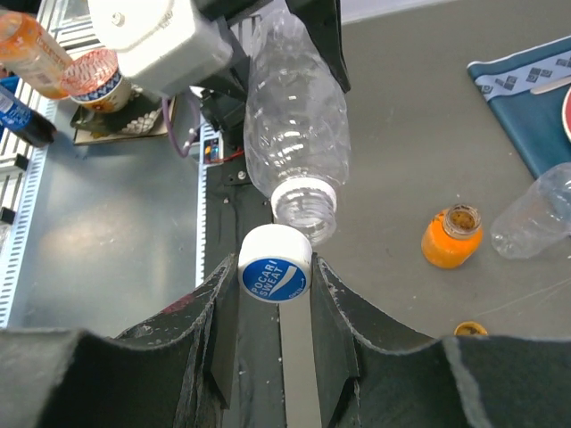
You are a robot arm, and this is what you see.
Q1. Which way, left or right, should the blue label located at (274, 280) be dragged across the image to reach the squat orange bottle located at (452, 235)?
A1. right

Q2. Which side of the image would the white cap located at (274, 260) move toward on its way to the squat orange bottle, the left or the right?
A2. right

